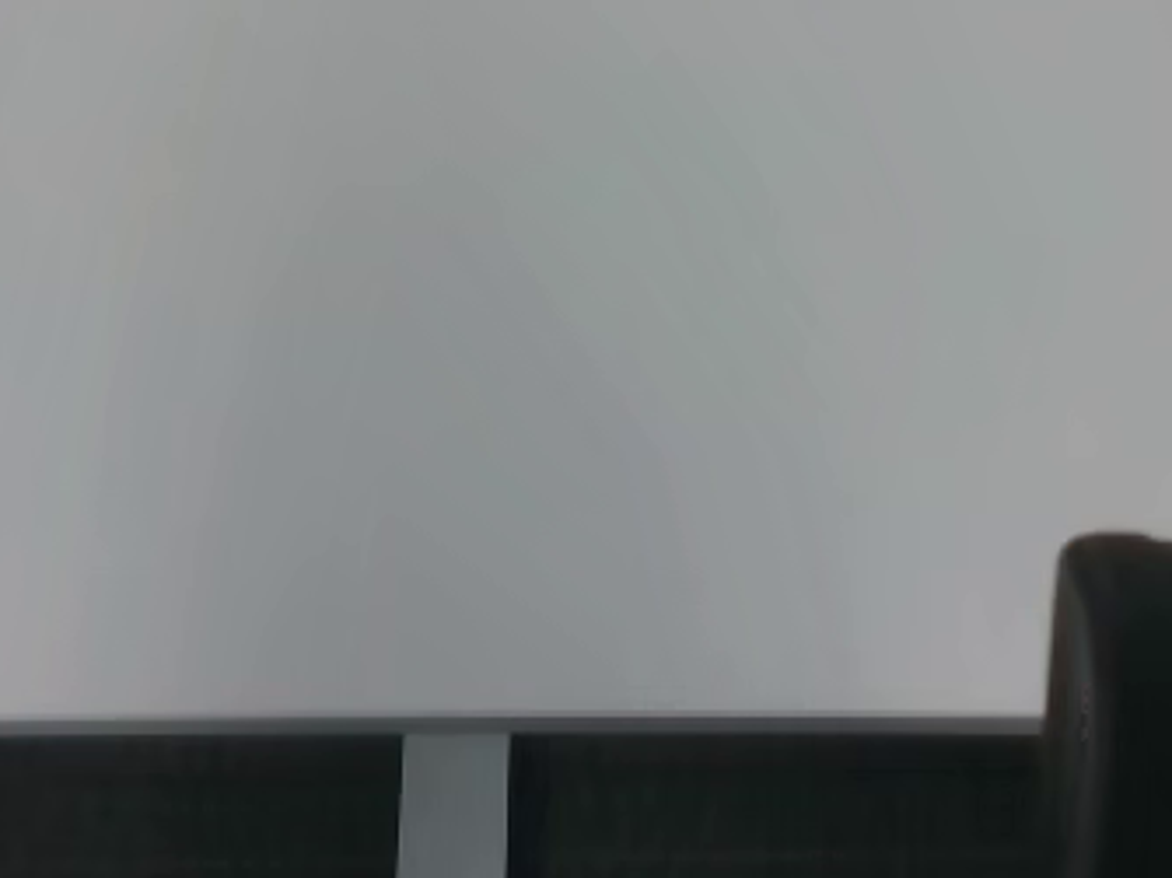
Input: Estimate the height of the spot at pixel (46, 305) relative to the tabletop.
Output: 0 millimeters
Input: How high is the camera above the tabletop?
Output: 482 millimeters
